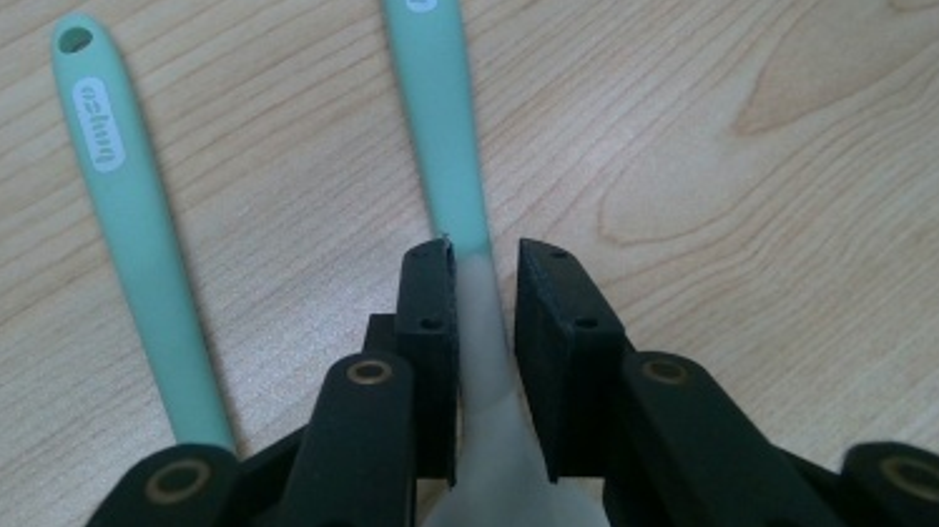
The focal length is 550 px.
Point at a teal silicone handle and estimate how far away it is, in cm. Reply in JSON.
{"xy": [114, 154], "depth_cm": 11.6}
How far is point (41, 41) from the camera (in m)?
0.132
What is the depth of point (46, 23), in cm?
13.4
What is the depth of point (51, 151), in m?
0.124
